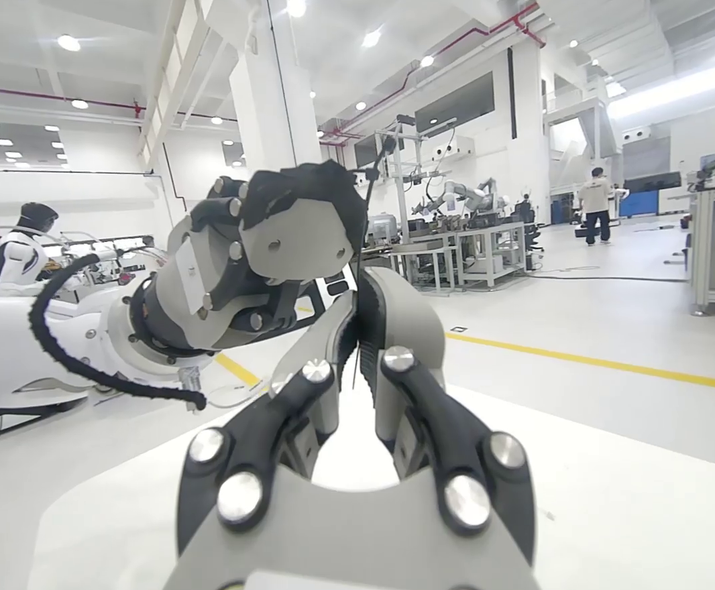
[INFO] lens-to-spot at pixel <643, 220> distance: 5.5 meters
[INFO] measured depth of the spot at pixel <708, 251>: 2.2 meters
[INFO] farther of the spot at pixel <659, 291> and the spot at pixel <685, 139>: The spot at pixel <685, 139>
